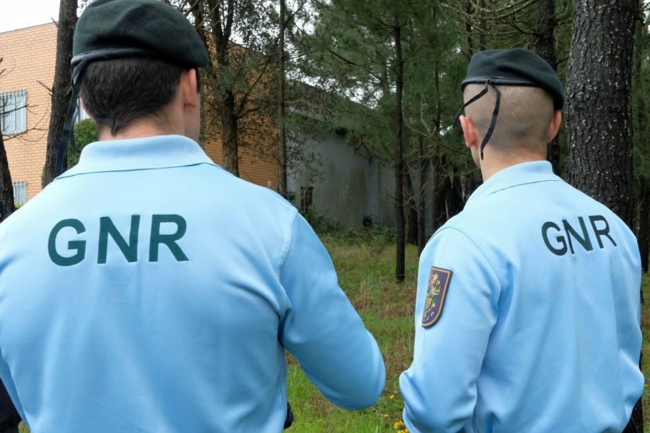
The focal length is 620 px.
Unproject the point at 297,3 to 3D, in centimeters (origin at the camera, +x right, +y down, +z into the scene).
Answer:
(-62, -482, 1394)

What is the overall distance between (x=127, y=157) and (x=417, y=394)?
38.2 inches

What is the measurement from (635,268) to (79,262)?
1578mm

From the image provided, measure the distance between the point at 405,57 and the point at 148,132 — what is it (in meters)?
9.80

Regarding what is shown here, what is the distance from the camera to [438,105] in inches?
438

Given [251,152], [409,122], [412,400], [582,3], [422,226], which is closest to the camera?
[412,400]

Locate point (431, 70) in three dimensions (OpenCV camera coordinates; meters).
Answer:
(1.90, -2.61, 11.04)

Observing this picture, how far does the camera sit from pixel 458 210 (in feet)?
68.5

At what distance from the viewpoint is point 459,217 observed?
5.82 feet

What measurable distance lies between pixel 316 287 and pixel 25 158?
64.8 feet

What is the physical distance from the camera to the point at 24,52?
18.7m

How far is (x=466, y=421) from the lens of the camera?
1.70 m

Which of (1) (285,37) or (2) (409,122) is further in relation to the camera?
(1) (285,37)

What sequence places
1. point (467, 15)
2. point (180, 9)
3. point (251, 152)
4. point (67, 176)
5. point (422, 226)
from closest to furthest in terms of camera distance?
1. point (67, 176)
2. point (467, 15)
3. point (180, 9)
4. point (422, 226)
5. point (251, 152)

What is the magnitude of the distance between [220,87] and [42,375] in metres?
13.1

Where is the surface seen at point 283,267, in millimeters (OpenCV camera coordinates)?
(-83, 104, 1265)

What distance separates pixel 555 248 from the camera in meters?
1.69

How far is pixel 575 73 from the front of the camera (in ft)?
10.4

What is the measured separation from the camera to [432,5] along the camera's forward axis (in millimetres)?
9969

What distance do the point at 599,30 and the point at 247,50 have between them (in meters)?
12.1

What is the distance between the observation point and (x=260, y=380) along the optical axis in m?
1.28

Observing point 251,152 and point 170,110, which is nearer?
point 170,110

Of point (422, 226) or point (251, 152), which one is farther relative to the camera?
point (251, 152)
